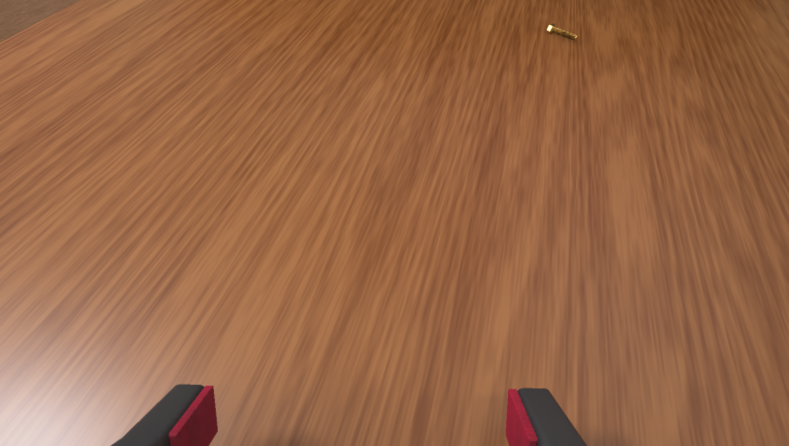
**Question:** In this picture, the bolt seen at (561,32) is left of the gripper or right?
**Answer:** right

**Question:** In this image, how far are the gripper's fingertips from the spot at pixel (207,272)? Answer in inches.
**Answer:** 4 inches

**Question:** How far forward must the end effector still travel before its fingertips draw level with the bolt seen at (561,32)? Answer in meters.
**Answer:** 0.23 meters

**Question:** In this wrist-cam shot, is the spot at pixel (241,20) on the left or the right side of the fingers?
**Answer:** left

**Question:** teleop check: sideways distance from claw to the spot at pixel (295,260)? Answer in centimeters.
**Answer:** 3 centimeters left

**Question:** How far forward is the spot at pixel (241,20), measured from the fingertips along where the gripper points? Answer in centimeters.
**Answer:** 29 centimeters

